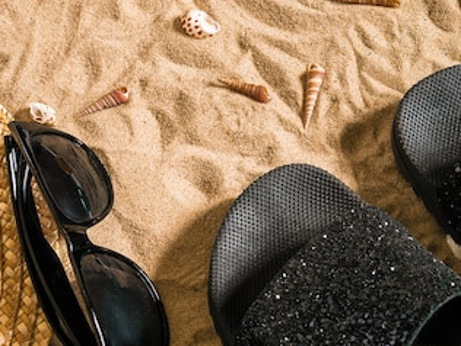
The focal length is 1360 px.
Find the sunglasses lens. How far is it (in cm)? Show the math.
Position in the image: (72, 178)
Edges: (40, 135), (101, 218)
Span in the image = sqrt((101 - 40)^2 + (218 - 135)^2) = 103 px
Physical span: about 5.3 cm
Depth = focal length * physical span / span in the image = 1360 * 5.3 / 103 = 70.0 cm
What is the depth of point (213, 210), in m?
0.743
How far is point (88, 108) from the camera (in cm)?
77.7
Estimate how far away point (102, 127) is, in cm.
77.3
